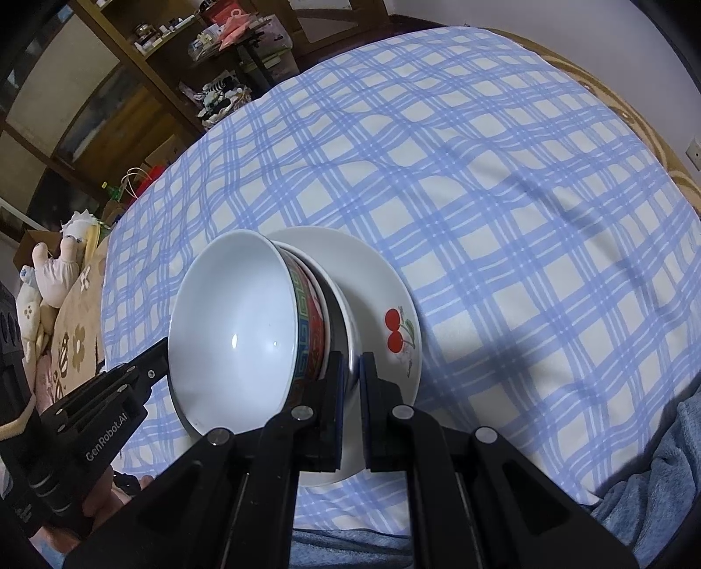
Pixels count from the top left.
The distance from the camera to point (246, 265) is 6.0 inches.
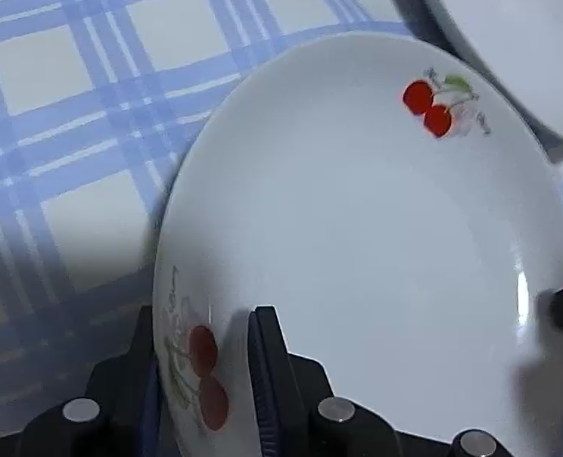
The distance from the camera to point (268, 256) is 5.6 inches.
